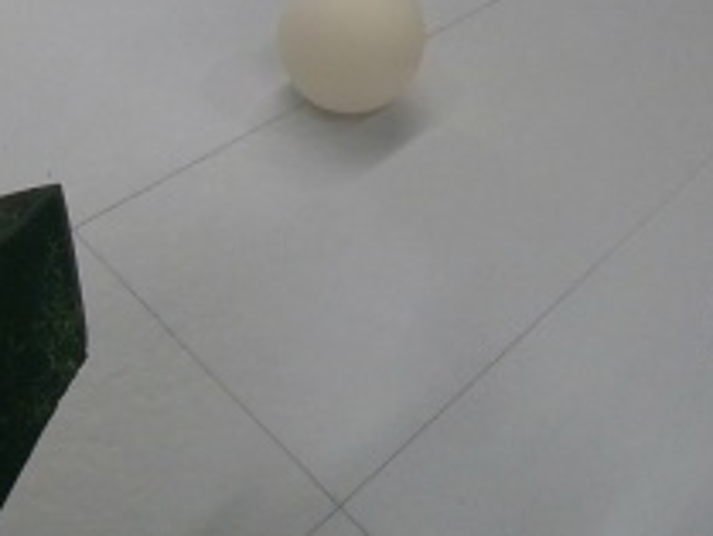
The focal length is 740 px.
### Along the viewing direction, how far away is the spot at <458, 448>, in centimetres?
15.0 cm

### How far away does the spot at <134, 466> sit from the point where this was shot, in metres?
0.140 m

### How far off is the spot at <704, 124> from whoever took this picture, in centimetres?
23.0 cm

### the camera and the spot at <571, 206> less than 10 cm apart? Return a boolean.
False

